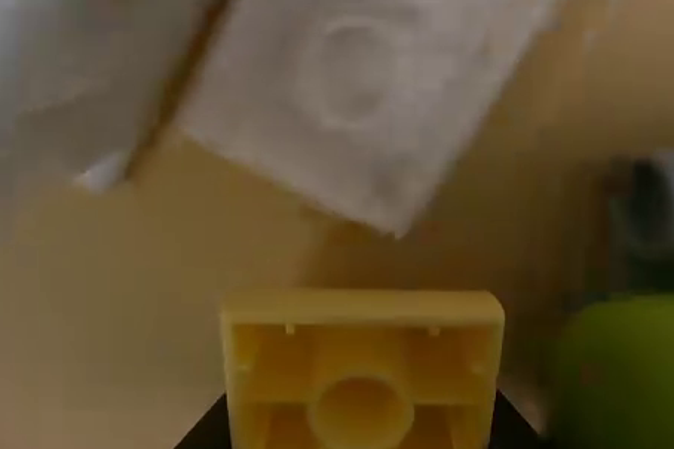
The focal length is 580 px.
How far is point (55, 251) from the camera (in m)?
0.090
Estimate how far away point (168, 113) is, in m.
0.083
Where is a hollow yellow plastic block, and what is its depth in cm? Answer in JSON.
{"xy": [362, 390], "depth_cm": 7.7}
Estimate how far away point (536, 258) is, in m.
0.098
